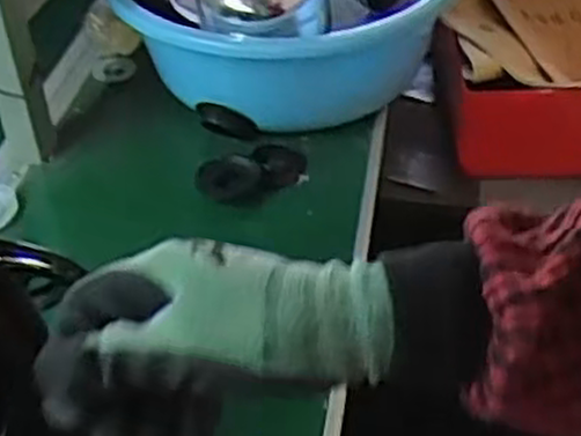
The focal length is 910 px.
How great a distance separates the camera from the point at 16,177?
0.81 metres

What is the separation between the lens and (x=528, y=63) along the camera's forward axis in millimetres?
1105

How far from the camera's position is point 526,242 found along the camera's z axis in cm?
36.3

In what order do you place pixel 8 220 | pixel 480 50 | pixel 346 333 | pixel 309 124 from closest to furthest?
pixel 346 333, pixel 8 220, pixel 309 124, pixel 480 50

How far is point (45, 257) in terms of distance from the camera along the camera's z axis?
52.0 centimetres

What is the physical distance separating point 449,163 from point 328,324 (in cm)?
82.5

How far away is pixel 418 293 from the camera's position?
1.11m

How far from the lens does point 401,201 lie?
106.2 cm

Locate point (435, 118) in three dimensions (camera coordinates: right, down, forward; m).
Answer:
(0.193, -0.132, 1.200)

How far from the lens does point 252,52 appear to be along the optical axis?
0.78 meters

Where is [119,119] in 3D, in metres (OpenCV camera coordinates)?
(-0.170, -0.099, 0.922)

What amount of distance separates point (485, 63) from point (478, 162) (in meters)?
0.20

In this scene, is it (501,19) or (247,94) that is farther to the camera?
(501,19)

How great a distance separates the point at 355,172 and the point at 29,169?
0.32 meters

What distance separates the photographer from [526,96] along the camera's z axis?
1078mm

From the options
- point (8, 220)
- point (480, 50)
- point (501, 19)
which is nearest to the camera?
point (8, 220)

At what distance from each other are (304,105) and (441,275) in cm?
32.4

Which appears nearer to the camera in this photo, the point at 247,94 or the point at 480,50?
the point at 247,94

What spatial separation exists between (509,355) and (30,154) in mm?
573

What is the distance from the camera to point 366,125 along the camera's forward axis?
96.0cm

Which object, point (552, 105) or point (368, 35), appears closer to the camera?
point (368, 35)

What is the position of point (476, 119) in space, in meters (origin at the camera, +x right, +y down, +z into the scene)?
(0.232, -0.123, 1.121)

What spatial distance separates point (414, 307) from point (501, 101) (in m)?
0.28
